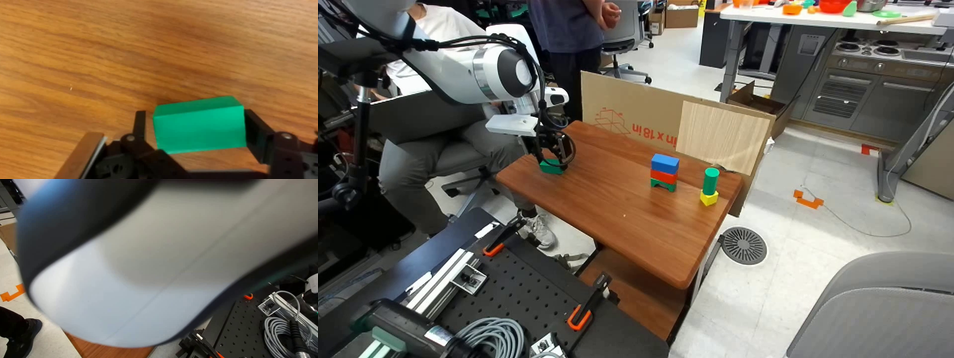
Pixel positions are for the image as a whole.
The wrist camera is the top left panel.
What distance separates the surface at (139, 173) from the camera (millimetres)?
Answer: Looks like 99 millimetres.
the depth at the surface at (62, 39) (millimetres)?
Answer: I'd estimate 190 millimetres.
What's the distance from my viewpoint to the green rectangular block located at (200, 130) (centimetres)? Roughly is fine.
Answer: It's roughly 15 centimetres from the lens.
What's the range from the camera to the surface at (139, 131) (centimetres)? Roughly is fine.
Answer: 13 centimetres, roughly.
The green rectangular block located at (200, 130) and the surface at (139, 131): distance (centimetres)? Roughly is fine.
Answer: About 4 centimetres apart.
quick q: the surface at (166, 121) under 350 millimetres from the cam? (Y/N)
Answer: Y
